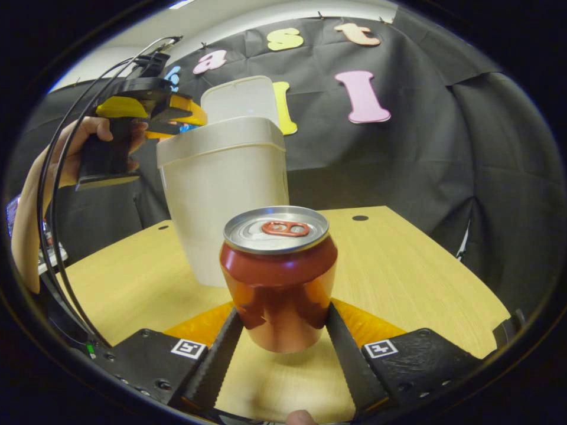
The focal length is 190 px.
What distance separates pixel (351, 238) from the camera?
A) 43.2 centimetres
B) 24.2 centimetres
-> A
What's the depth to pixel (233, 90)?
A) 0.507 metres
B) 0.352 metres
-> B
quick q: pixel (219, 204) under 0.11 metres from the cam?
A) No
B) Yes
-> A
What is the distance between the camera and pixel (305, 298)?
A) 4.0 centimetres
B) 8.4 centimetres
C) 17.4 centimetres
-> B
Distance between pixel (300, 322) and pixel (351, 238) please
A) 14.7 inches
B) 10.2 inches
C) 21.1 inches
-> A
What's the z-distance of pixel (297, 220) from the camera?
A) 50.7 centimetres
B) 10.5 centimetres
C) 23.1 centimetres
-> B
